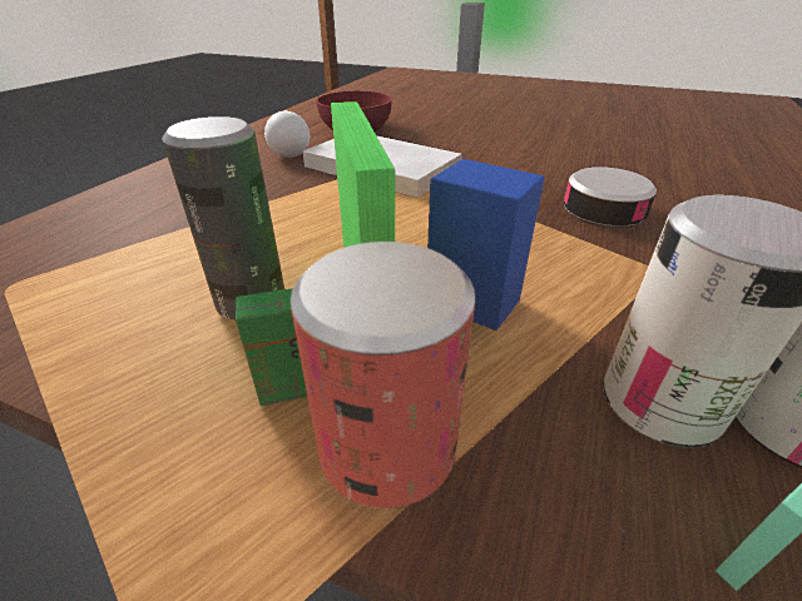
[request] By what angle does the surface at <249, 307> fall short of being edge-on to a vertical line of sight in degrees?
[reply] 90°
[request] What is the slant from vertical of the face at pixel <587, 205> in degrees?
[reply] 0°
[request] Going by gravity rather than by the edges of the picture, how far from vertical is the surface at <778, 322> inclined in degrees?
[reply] 0°
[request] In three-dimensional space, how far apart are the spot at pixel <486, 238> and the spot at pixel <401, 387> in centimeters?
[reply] 15 cm
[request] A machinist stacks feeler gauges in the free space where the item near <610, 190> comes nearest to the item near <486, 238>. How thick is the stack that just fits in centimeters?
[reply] 16 cm
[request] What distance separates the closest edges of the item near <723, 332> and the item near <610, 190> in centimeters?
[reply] 20 cm
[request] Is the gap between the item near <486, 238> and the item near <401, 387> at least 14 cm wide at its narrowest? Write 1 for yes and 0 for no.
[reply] 0
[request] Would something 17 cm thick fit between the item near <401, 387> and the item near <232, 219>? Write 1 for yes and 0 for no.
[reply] 0
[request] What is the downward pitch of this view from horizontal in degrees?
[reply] 37°
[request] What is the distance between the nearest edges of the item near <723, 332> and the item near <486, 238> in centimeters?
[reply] 8 cm
